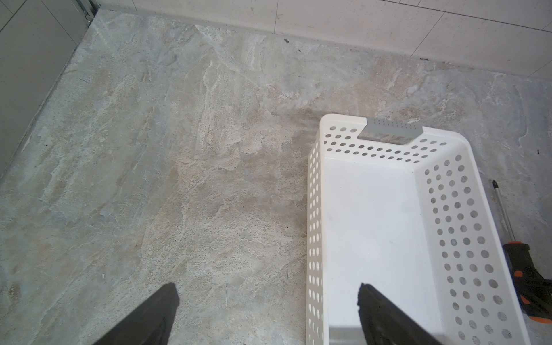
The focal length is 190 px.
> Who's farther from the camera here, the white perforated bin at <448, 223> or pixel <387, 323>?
white perforated bin at <448, 223>
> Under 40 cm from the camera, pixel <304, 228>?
Yes
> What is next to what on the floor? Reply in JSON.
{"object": "screwdriver", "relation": "next to", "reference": "white basket"}
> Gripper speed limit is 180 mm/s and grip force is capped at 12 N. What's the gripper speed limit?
180 mm/s
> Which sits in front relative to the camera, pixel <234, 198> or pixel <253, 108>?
pixel <234, 198>
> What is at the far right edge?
It is a screwdriver with a black and orange handle.
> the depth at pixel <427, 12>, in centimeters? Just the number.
37.9
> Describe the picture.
An empty white plastic basket with holes in its sides sits on a mottled grey-beige floor beside a screwdriver, with dark gripper fingers at the bottom edge.
